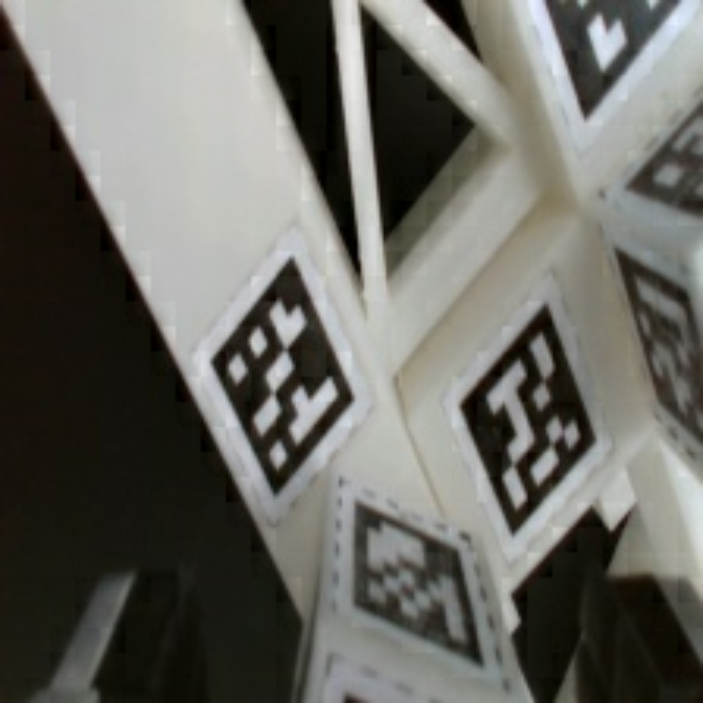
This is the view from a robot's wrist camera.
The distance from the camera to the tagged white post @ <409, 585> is 8 centimetres.
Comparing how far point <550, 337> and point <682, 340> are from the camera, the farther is point <550, 337>.
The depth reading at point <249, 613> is 21 centimetres.
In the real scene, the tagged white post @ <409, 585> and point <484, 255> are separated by 4 centimetres, point to point.
